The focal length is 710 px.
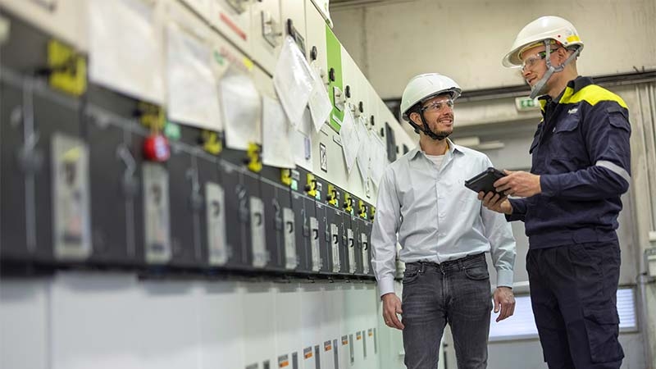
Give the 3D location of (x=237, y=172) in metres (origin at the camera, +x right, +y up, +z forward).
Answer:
(-0.25, 0.03, 1.93)

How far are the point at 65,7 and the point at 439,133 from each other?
202 centimetres

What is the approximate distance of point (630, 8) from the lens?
657 cm

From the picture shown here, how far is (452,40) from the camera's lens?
22.5ft

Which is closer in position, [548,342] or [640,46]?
[548,342]

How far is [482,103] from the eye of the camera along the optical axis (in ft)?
22.4

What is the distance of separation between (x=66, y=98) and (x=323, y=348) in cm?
189

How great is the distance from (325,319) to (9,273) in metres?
1.96

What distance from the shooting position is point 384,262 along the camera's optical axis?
2.99m

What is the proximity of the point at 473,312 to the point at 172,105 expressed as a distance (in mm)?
1718

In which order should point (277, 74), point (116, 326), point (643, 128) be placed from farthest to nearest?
point (643, 128) > point (277, 74) > point (116, 326)

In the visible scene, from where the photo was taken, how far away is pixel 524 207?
2732 millimetres

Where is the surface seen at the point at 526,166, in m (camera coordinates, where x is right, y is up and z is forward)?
(1.91, 0.18, 6.83)

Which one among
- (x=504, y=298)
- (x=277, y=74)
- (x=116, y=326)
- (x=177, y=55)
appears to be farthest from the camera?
(x=504, y=298)

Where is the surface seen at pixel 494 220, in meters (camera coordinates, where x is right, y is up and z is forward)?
(0.70, -0.15, 3.00)

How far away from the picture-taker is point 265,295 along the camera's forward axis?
2221mm

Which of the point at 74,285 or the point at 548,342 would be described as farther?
the point at 548,342

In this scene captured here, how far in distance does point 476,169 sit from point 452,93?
13.9 inches

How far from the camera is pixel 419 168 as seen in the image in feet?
10.0

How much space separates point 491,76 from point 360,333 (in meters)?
3.83

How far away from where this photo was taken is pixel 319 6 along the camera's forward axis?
327cm

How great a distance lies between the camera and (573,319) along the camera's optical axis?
2459 millimetres
